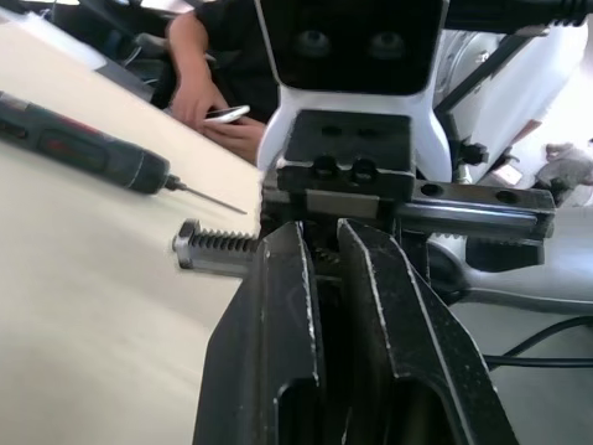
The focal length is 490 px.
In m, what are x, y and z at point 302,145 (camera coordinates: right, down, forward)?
(0.001, -0.021, 0.131)

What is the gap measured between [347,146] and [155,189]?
1.127 ft

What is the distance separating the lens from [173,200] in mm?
470

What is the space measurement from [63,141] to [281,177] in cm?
33.3

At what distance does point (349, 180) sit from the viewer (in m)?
0.125

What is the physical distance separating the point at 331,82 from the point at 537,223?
0.066 m

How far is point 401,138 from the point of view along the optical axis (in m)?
0.133

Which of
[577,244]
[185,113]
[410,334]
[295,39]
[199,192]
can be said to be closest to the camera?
[410,334]

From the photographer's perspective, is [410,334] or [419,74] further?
[419,74]

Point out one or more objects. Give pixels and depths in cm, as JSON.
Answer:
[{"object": "electric screwdriver", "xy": [60, 144], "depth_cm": 39.3}]

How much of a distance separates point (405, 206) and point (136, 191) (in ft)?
1.188

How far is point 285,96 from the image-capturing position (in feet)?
0.469

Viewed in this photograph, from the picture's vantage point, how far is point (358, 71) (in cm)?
12.6

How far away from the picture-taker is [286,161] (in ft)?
0.414

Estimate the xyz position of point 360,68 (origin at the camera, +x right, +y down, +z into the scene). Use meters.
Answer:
(0.016, -0.040, 0.124)

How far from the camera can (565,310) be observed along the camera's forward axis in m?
0.277

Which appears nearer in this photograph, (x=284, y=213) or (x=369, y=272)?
(x=369, y=272)

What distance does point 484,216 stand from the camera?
0.422 feet
